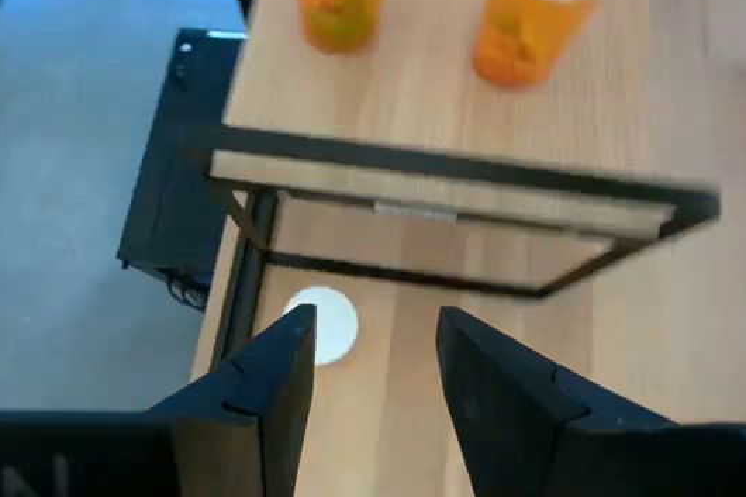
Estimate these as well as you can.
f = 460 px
### Need the vertical delta between the gripper's pointing axis and the orange bottle at (331, 34) in end-effector coordinates.
up 7.7 cm

### Estimate how much forward motion is left before the fingertips come level with the orange bottle at (331, 34).
14.2 cm

### What's the sideways correction so the jaws line up with the orange bottle at (331, 34)?
left 1.3 cm

